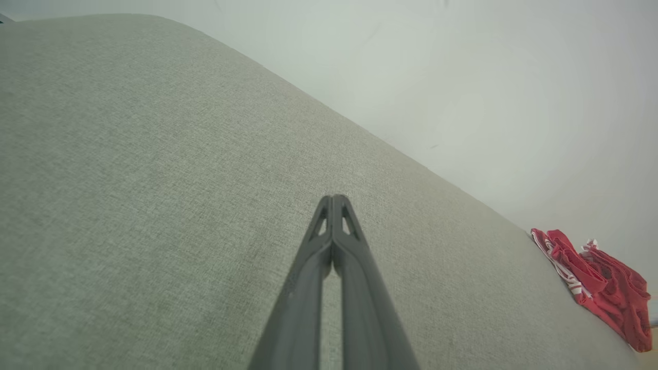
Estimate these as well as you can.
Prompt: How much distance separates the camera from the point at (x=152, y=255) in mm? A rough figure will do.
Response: 143 mm.

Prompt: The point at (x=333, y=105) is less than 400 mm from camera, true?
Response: No.

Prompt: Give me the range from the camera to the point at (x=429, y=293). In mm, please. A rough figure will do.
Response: 231 mm.

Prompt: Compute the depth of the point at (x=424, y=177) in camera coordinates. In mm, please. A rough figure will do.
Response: 423 mm.

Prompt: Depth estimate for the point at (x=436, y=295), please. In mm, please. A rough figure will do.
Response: 233 mm.

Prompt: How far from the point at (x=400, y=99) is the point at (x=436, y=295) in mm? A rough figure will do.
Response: 474 mm.

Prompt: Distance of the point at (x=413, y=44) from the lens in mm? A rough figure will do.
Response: 512 mm.

